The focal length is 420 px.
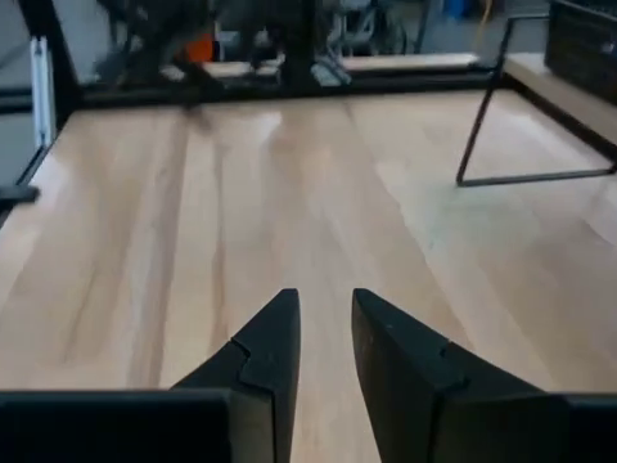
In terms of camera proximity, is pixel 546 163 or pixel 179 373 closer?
pixel 179 373

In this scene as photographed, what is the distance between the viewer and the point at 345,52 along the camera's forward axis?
2246mm

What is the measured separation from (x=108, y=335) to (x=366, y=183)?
12.49 inches

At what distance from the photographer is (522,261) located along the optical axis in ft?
1.314

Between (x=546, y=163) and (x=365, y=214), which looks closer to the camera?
(x=365, y=214)

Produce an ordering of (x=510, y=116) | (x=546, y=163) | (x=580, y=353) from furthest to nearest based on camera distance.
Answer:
(x=510, y=116), (x=546, y=163), (x=580, y=353)

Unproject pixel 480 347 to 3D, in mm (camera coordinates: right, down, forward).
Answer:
(131, 89, 325)

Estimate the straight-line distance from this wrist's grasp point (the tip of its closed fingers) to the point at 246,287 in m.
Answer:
0.262

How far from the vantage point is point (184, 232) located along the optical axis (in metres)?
0.416

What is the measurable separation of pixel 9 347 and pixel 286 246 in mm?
243

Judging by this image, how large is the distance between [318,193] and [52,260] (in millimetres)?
280

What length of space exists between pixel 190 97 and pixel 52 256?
0.358 metres

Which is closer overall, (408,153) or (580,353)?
(580,353)

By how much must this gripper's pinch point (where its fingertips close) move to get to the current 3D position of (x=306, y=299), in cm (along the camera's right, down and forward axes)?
(-0.6, 3.8, 24.6)

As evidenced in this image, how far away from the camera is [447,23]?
3594 mm

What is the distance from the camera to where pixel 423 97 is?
69.0 centimetres

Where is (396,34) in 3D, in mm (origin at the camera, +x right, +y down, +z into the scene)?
(555, -1253, 2679)

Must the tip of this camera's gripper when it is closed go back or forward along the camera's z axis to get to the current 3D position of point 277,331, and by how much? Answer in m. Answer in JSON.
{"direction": "back", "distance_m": 0.031}

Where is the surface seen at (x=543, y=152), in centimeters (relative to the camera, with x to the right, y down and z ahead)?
(30.5, -10.3, 56.0)

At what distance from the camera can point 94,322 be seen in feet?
1.072

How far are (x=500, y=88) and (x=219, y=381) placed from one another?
2.603ft

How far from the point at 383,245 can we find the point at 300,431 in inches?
7.91

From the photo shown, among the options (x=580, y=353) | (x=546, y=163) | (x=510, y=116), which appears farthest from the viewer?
(x=510, y=116)

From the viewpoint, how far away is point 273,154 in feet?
1.766

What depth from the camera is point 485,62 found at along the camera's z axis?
764mm

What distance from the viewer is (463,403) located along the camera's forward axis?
0.055m

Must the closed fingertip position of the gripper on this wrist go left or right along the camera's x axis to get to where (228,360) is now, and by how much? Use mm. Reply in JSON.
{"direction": "left", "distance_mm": 17}
